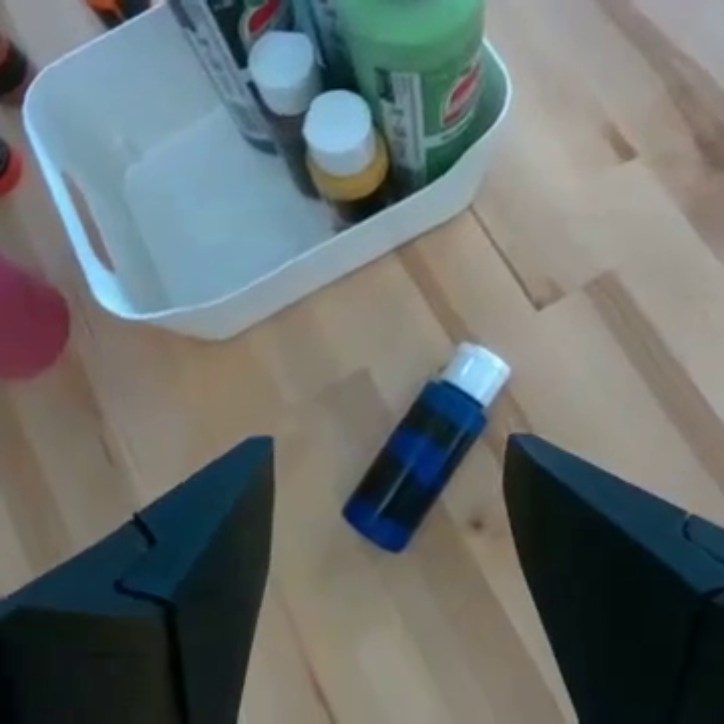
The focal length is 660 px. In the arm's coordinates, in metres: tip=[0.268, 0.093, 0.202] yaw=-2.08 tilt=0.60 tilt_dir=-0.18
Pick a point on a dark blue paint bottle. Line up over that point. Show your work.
Dark blue paint bottle: pixel (419, 457)
Where the gripper would land: (463, 484)
Error right in the picture ≈ -0.018 m
Error up in the picture ≈ 0.011 m
Picture right, in the arm's axes = (cos(yaw), sin(yaw)) = (cos(-2.08), sin(-2.08)) = (-0.487, -0.873)
Picture up, in the arm's axes = (-sin(yaw), cos(yaw)) = (0.873, -0.487)
Move = error right × picture right + error up × picture up = -0.018 × (-0.487, -0.873) + 0.011 × (0.873, -0.487) = (0.018, 0.010) m
New position = tip + move = (0.268, 0.093) + (0.018, 0.010) = (0.286, 0.103) m
Length of the move = √(0.018² + 0.010²) = 0.021 m
Lined up before moving (within 0.02 m)? 0.021 ≥ 0.02, so no
